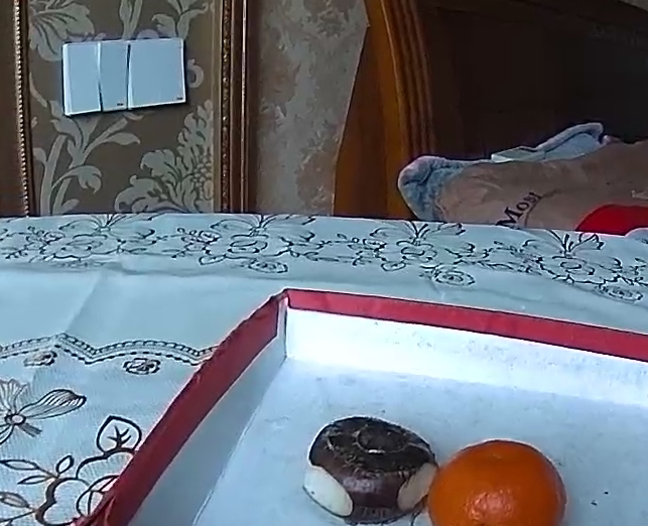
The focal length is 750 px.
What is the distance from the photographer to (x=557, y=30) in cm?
157.8

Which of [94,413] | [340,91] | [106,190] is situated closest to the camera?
[94,413]

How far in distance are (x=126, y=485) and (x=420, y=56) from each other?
1109 mm

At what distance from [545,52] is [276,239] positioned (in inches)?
46.99

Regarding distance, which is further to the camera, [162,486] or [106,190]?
[106,190]

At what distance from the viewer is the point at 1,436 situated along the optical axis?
0.282m

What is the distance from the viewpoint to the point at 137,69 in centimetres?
93.3

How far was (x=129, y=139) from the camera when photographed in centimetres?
95.5

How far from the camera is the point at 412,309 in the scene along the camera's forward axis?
345 mm

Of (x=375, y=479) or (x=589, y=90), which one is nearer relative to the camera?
(x=375, y=479)

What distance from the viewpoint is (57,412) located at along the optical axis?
306 mm

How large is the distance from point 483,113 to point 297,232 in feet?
2.894

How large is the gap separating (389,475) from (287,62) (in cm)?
102.3

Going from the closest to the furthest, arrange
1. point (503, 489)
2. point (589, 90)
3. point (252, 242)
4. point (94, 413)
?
point (503, 489) < point (94, 413) < point (252, 242) < point (589, 90)

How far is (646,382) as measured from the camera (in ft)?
1.076

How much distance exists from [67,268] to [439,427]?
0.278 meters

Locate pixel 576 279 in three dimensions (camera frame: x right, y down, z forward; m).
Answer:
(0.179, 0.007, 0.519)

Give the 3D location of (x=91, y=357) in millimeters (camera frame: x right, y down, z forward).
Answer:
(-115, 44, 360)

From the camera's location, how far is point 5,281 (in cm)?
44.8

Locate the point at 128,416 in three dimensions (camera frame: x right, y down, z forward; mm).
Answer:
(-83, 63, 307)

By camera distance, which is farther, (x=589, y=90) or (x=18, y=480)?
(x=589, y=90)

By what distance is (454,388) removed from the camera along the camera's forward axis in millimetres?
335

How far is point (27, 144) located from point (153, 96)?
0.185m
